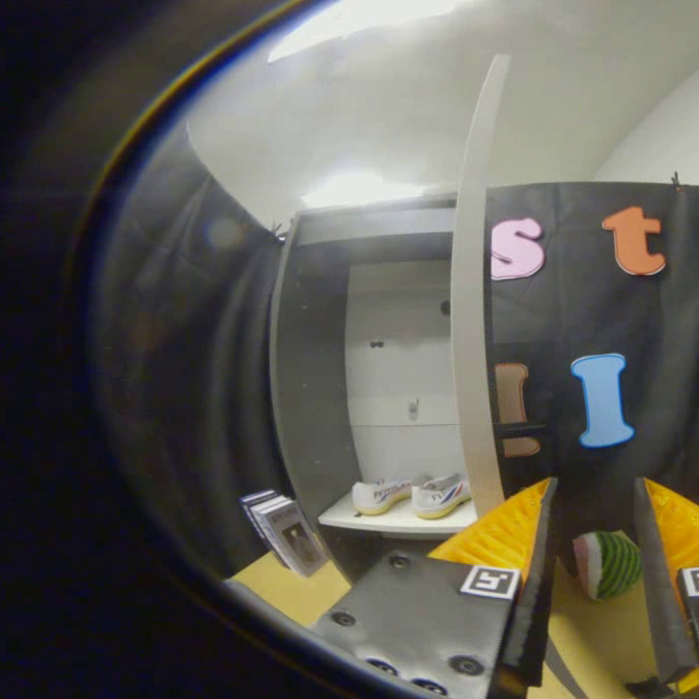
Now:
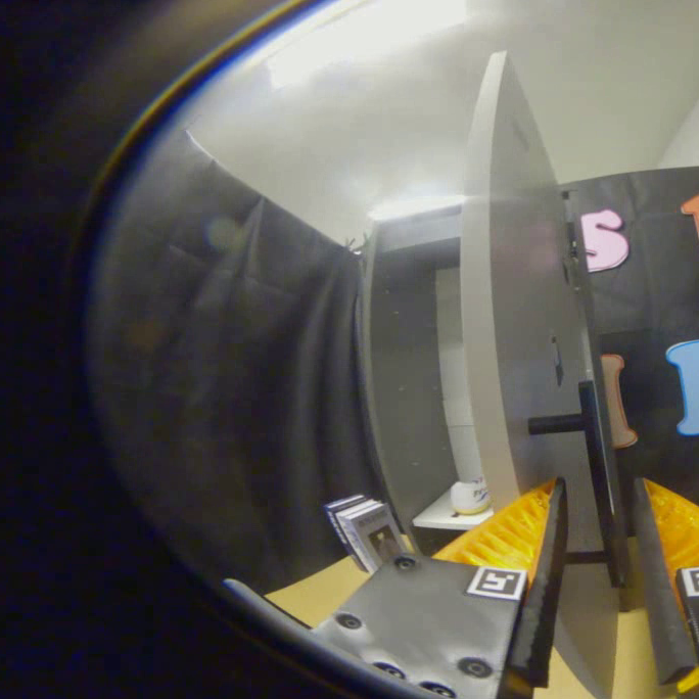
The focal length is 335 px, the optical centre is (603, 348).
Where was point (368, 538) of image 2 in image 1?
[282, 534]
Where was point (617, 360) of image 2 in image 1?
[521, 369]
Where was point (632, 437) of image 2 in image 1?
[534, 447]
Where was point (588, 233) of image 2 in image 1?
[504, 240]
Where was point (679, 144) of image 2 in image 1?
[616, 159]
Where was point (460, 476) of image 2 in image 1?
[363, 476]
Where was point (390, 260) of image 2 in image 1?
[306, 252]
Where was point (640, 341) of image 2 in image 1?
[545, 352]
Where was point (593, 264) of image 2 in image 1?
[505, 271]
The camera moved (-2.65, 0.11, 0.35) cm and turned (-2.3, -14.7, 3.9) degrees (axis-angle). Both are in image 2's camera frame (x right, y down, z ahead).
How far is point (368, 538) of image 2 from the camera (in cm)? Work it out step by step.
Match in image 1: (282, 534)
Lens distortion: too large to triangulate
Estimated depth ≈ 52.7 cm
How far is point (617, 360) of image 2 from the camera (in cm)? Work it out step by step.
Match in image 1: (521, 369)
Lens distortion: small
Without the rotation = (521, 369) rotated by (2.3, 14.7, -3.9) degrees = (610, 358)
Parallax in x = 610 - 617 = -7 px, too small to triangulate
Estimated depth ≈ 92.3 cm
